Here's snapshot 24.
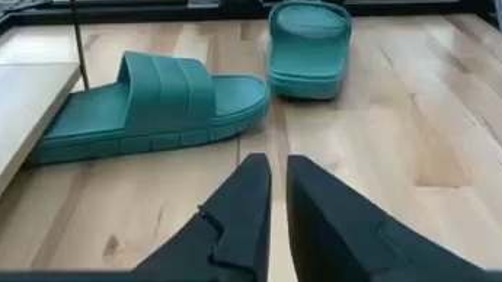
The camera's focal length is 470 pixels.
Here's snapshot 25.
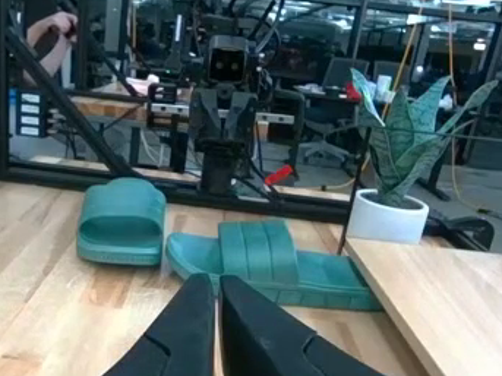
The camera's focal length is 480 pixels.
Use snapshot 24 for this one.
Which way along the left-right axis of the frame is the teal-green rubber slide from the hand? left
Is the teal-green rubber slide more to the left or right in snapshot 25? left
